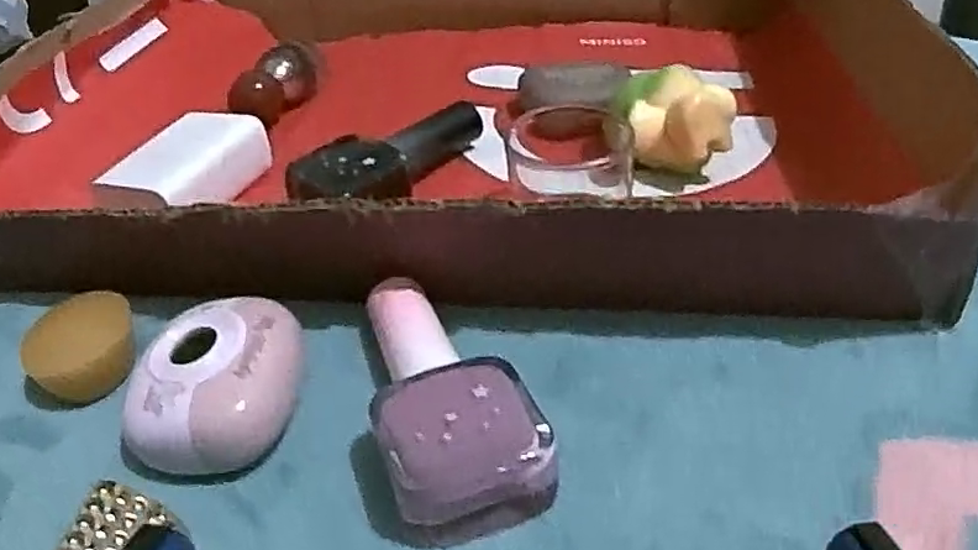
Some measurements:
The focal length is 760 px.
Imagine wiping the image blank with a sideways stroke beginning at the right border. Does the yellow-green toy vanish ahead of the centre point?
yes
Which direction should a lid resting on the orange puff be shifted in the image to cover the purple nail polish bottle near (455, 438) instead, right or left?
right
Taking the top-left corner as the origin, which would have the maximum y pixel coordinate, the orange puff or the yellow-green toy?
the orange puff
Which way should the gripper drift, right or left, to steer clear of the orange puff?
right
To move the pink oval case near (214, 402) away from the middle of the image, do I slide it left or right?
left
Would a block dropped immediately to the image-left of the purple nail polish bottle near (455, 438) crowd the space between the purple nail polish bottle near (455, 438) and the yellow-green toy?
no
